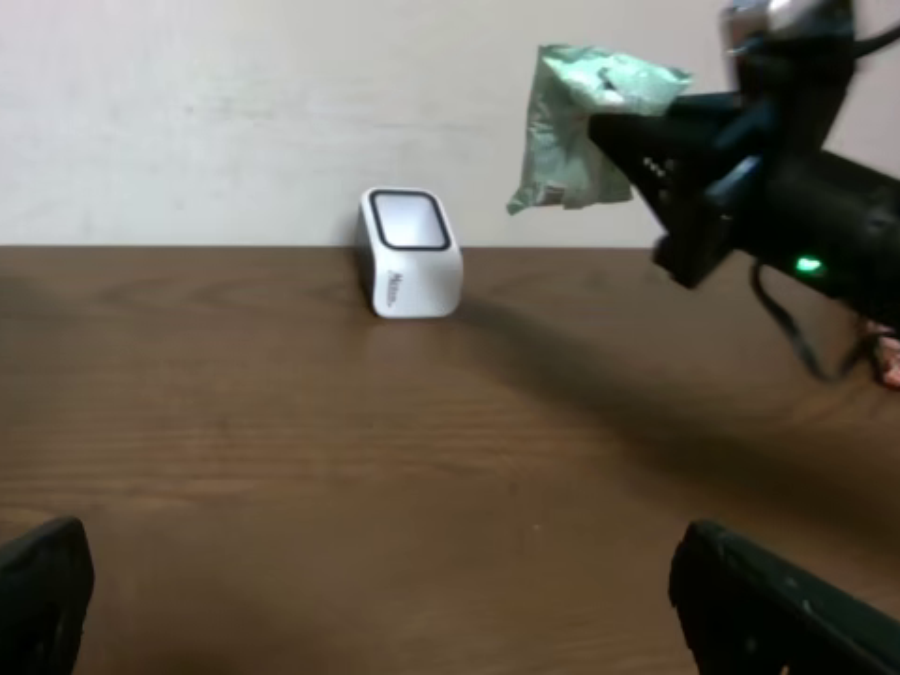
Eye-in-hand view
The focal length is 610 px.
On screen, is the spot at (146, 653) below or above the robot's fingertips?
below
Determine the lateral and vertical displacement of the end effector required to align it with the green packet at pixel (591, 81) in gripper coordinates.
right: 11.5 cm / up: 5.3 cm
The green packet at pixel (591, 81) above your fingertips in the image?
yes
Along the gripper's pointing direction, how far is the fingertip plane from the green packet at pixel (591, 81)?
28.1 cm
